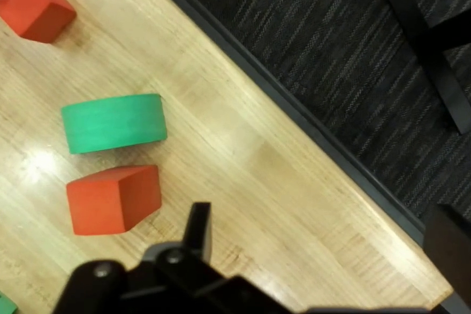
Moving sideways at a steady speed, the green half-round block located at column 114, row 122 would exit the picture slowest by heading which way, right or left?
A. left
B. right
-> B.
Moving sideways at a steady speed, the green half-round block located at column 114, row 122 would exit the picture slowest by heading which way, right or left?
A. right
B. left
-> A.
